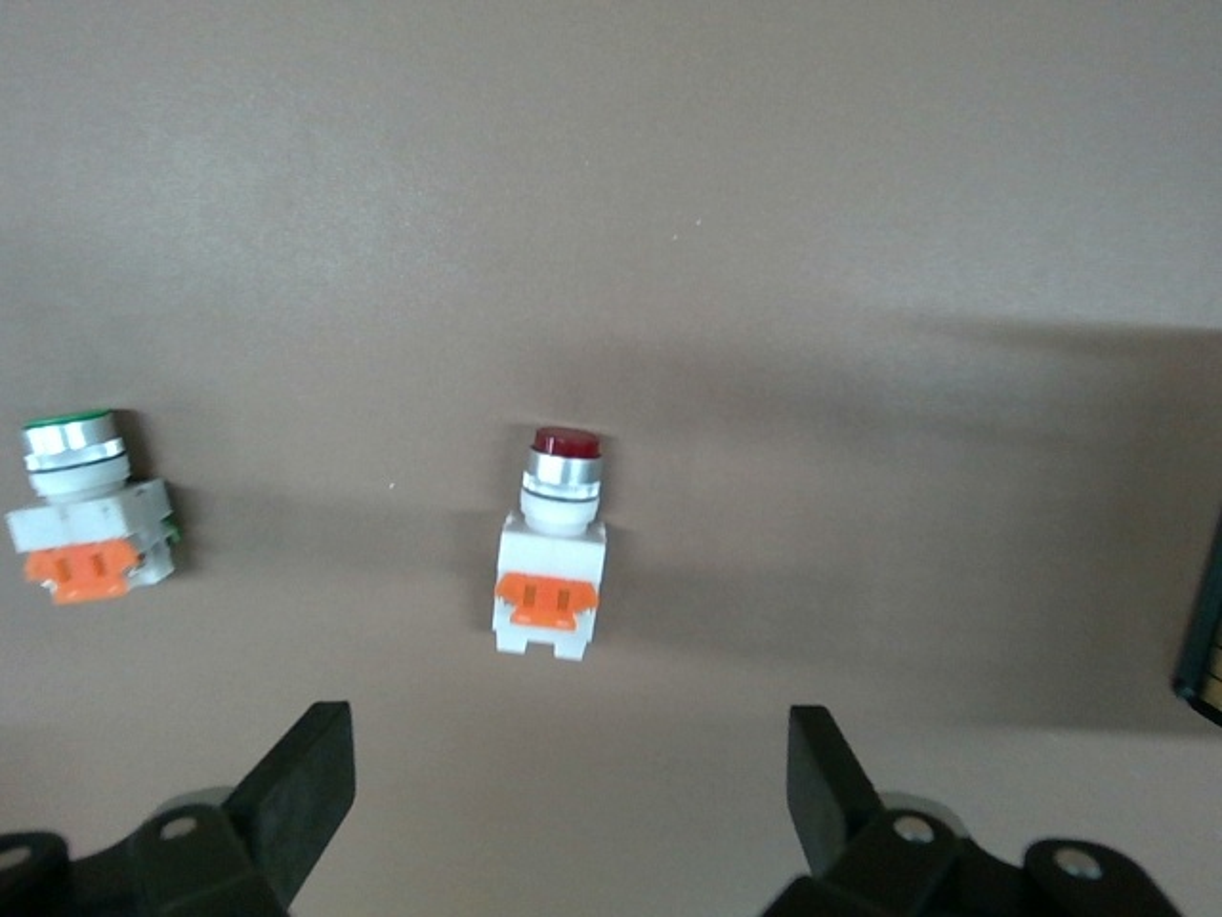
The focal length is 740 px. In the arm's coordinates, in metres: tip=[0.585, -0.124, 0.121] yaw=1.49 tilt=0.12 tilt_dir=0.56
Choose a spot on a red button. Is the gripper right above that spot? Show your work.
Red button: at (556, 558)
Where the gripper would land: (567, 591)
Gap right in the image: about -0.004 m
Gap up in the image: about 0.012 m
Image right, in the arm's axes = (cos(yaw), sin(yaw)) = (cos(1.49), sin(1.49)) = (0.081, 0.997)
Image up, in the arm's axes = (-sin(yaw), cos(yaw)) = (-0.997, 0.081)
Move = gap right * image right + gap up * image up = -0.004 * (0.081, 0.997) + 0.012 * (-0.997, 0.081) = (-0.012, -0.003) m
Goal = tip + move = (0.585, -0.124) + (-0.012, -0.003) = (0.573, -0.127) m
Length of the move = sqrt((-0.012)^2 + (-0.003)^2) = 0.012 m
Lined up (within 0.02 m)? 0.012 < 0.02, so yes
